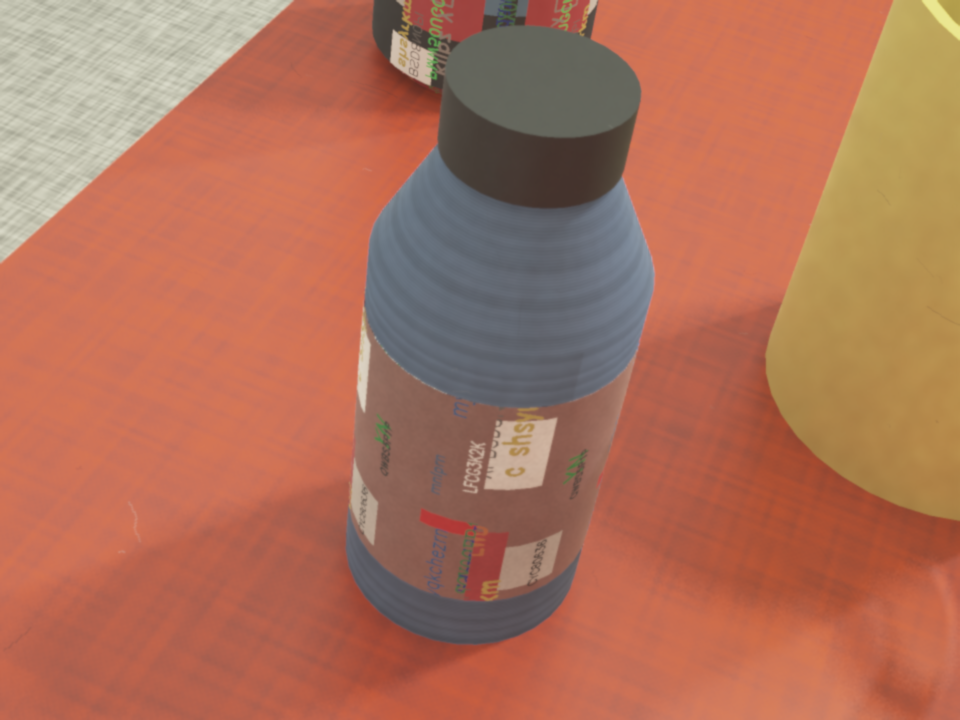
(1) Checking: how far is point (959, 130) from my camera right now, in cm? Digits only.
Solution: 25.3
(2) Tell me the distance from the viewpoint to point (788, 105). Use cm. Digits only.
Solution: 42.3
(3) Work out how far the bottle at (498, 339) is from the camera's viewpoint. Use cm. Digits only.
Solution: 21.3
(4) which one is more distant point (770, 369) or point (572, 699)
Solution: point (770, 369)
(5) What's the z-distance of point (610, 465) from the camera, in cm? Digits only.
Solution: 30.8
